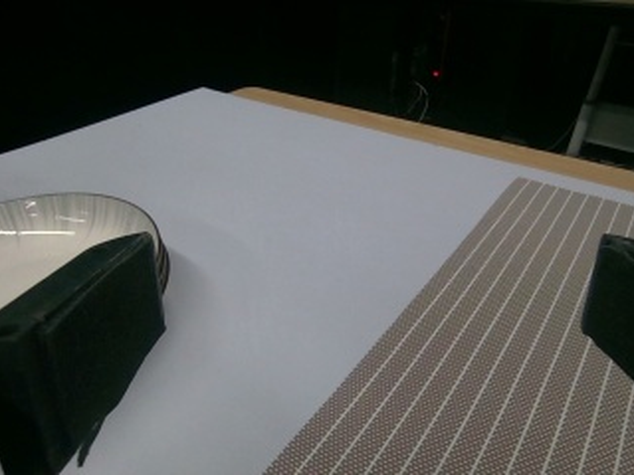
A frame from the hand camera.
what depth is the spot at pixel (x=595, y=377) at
22.1 centimeters
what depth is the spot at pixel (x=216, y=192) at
40.8 centimeters
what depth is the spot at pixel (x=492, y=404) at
21.3 centimeters
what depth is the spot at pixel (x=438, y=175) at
41.7 centimeters
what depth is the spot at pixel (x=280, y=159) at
46.2 centimeters
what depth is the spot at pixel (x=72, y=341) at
6.3 centimeters
